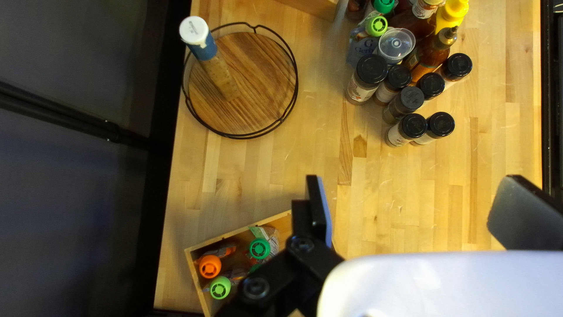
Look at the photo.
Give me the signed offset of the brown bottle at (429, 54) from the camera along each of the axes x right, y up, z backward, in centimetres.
(26.5, 19.5, -54.7)

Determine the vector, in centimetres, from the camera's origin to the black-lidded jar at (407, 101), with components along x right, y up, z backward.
(22.4, 11.0, -54.0)

